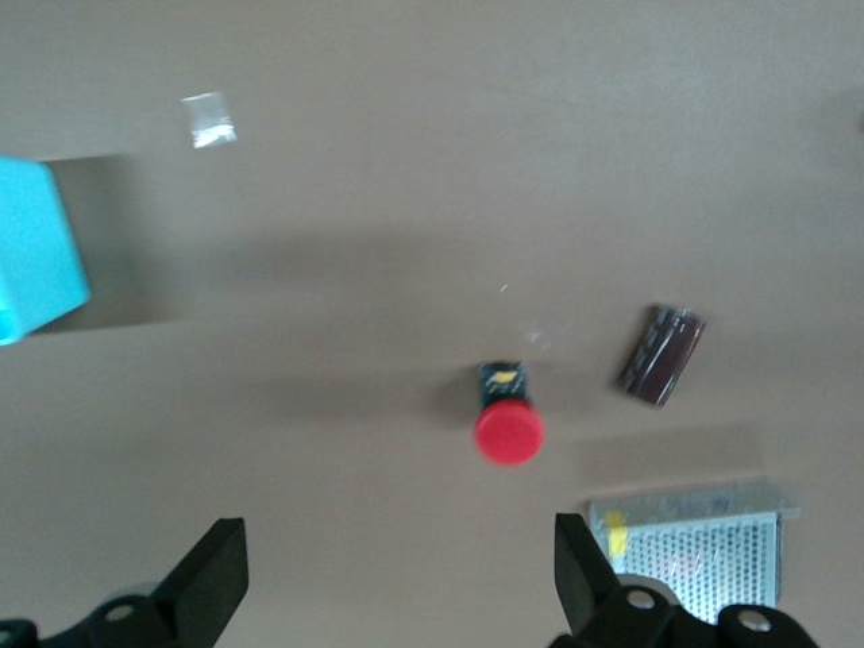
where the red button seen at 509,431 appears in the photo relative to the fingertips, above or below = above
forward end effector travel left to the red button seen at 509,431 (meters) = 0.13
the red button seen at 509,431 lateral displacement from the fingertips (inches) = right by 2
